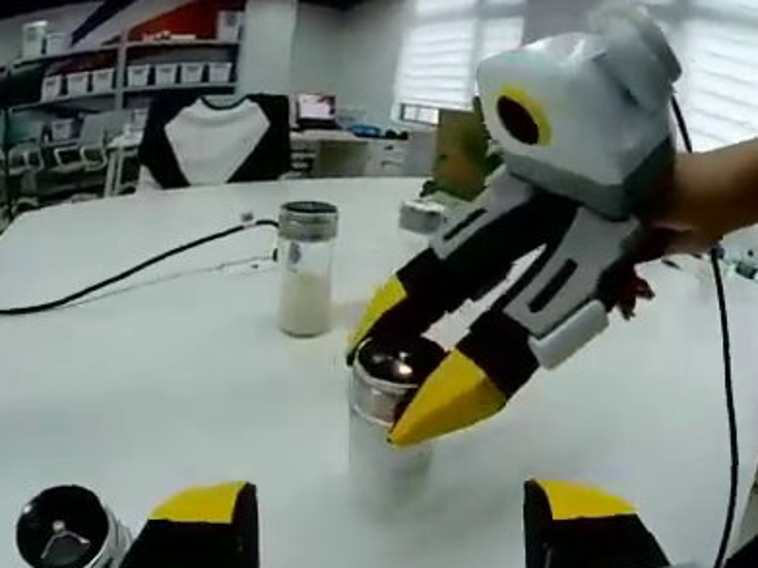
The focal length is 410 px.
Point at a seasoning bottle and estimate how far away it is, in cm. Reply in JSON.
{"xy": [307, 221], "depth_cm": 34.2}
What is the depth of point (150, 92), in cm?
355.0
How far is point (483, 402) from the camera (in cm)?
15.0
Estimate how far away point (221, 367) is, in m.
0.328
